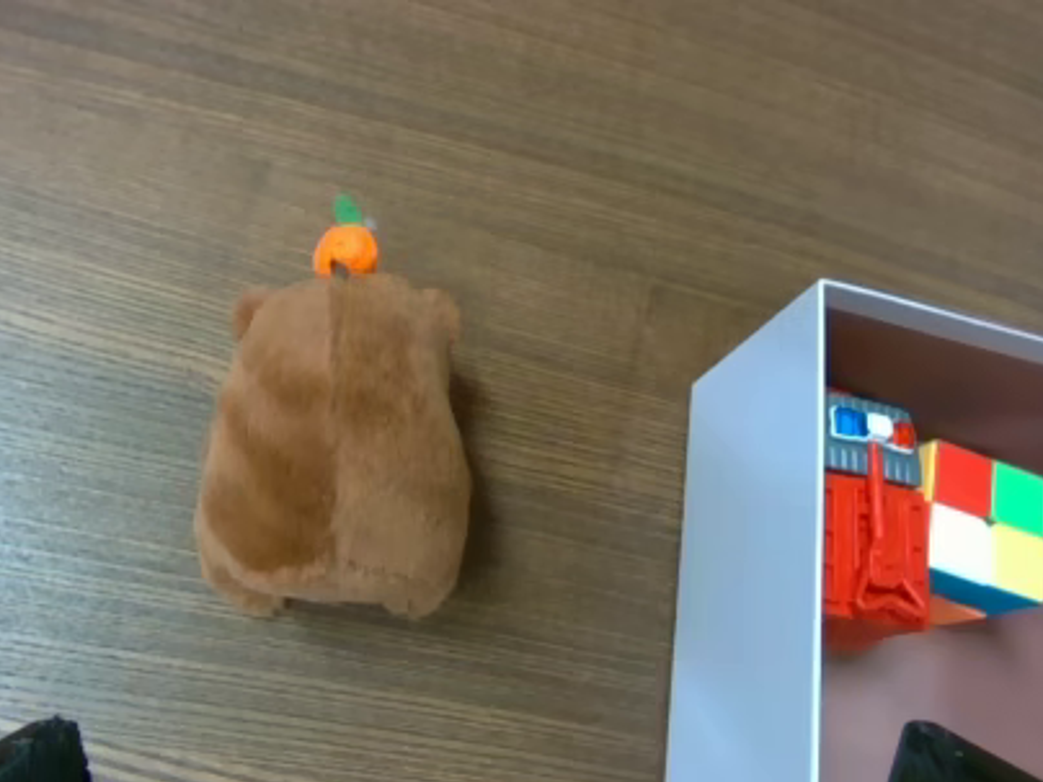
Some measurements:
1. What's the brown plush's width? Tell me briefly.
Width-wise, the brown plush comes in at 7.0 centimeters.
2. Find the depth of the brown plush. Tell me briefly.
The brown plush has a depth from the camera of 21.7 centimeters.
